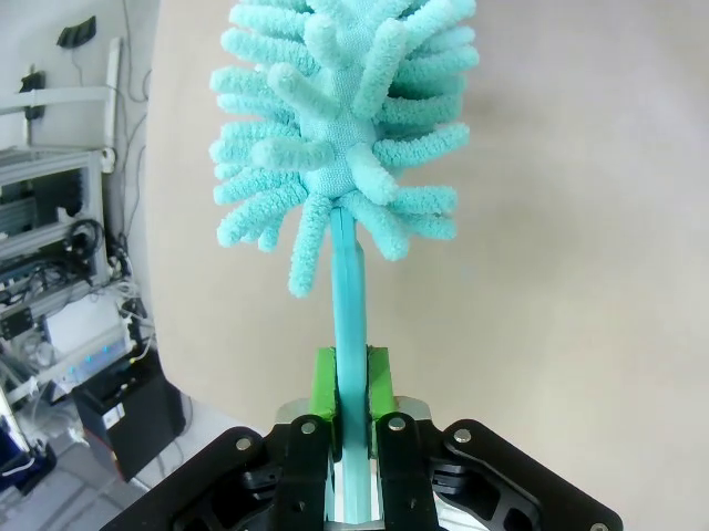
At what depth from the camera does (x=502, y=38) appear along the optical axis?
178mm

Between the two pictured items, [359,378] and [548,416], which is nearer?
[359,378]

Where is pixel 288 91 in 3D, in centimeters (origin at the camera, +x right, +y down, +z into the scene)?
(-1.6, -4.1, 8.5)

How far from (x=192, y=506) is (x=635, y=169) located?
0.776 feet

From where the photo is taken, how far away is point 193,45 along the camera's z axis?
0.24 metres

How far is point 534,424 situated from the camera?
0.24 m

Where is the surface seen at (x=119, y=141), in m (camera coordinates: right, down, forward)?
(-1.054, -0.578, 1.499)

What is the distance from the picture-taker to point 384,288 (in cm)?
25.2

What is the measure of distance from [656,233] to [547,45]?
11.8 centimetres

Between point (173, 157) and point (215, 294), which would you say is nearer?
point (173, 157)

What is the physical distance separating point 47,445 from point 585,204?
2405mm

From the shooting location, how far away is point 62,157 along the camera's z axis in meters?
1.27

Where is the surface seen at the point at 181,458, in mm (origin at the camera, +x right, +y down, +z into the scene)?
(-973, 1038, 1911)

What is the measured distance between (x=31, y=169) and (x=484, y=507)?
1710mm

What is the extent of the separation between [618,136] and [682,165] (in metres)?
0.04

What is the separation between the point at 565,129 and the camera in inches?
7.19

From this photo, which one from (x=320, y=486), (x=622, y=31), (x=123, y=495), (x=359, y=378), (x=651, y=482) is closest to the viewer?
(x=320, y=486)

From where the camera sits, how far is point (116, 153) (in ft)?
4.99

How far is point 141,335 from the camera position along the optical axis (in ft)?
5.72

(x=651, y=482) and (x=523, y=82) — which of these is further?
(x=651, y=482)

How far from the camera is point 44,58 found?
1.57 metres

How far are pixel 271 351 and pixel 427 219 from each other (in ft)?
0.72

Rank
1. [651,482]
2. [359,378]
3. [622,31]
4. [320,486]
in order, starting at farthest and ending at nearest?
[651,482] → [622,31] → [359,378] → [320,486]
